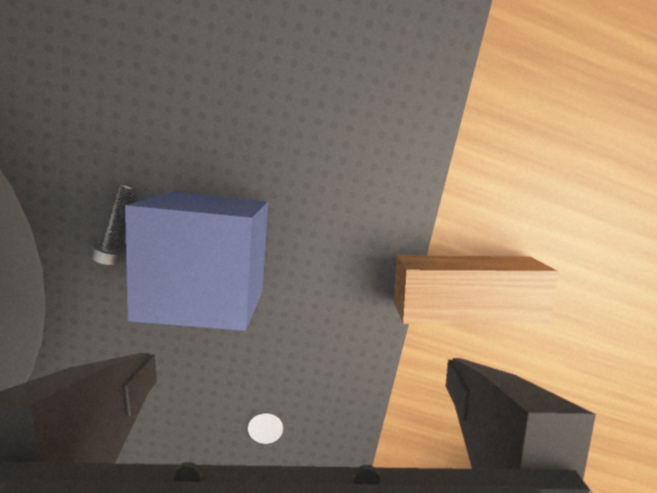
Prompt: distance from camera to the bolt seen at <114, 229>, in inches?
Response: 9.4 in

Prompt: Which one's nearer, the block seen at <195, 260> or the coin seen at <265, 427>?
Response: The block

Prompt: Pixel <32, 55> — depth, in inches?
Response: 8.9 in

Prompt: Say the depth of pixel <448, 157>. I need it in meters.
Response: 0.241 m

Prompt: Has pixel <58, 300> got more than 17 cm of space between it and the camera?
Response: Yes

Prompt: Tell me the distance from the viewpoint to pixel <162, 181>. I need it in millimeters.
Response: 242 mm

